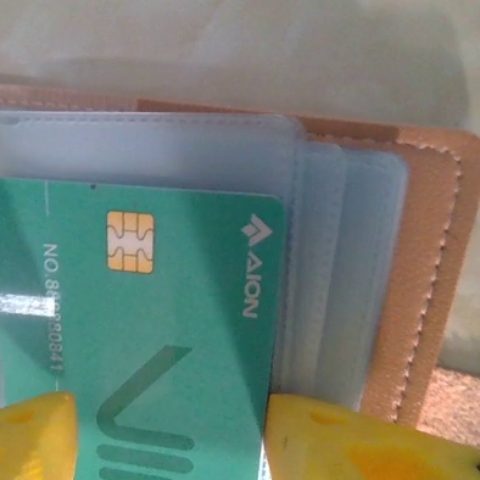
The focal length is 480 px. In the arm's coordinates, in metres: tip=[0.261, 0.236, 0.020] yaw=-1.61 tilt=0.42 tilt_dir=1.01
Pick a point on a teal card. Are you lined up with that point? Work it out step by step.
Teal card: at (149, 292)
Where the gripper would land: (176, 416)
Offset right in the picture: about -0.005 m
Offset up in the picture: about 0.025 m
Picture right, in the arm's axes = (cos(yaw), sin(yaw)) = (cos(-1.61), sin(-1.61)) = (-0.039, -0.999)
Picture up, in the arm's axes = (-sin(yaw), cos(yaw)) = (0.999, -0.039)
Move = offset right * picture right + offset up * picture up = -0.005 * (-0.039, -0.999) + 0.025 * (0.999, -0.039) = (0.025, 0.004) m
Target = tip + move = (0.261, 0.236) + (0.025, 0.004) = (0.286, 0.240) m
Length of the move = sqrt(0.025^2 + 0.004^2) = 0.025 m
Lined up (within 0.02 m)? 0.025 >= 0.02, so no
